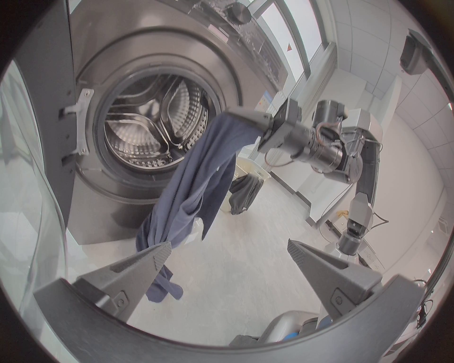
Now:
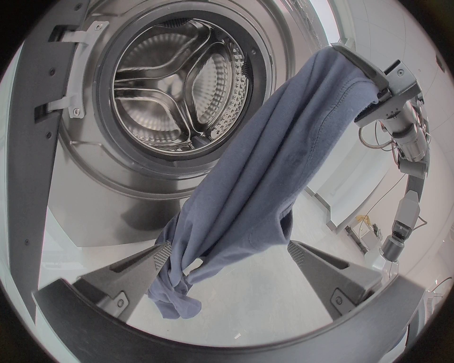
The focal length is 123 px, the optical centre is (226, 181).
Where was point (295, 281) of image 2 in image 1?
[268, 272]
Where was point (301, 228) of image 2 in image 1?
[277, 225]
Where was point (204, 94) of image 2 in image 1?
[179, 113]
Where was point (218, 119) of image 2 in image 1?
[192, 133]
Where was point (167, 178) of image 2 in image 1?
[147, 188]
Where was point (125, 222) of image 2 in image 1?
[116, 223]
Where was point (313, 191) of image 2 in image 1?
[294, 189]
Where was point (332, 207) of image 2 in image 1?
[312, 203]
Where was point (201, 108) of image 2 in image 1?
[177, 126]
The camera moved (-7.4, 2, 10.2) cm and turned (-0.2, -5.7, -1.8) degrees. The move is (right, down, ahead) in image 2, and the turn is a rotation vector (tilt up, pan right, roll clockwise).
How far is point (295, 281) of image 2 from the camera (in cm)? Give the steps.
Same point in image 1: (268, 272)
Lens distortion: too large to triangulate
Estimated depth ≈ 49.2 cm
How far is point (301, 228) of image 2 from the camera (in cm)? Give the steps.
Same point in image 1: (277, 225)
Lens distortion: too large to triangulate
Estimated depth ≈ 97.2 cm
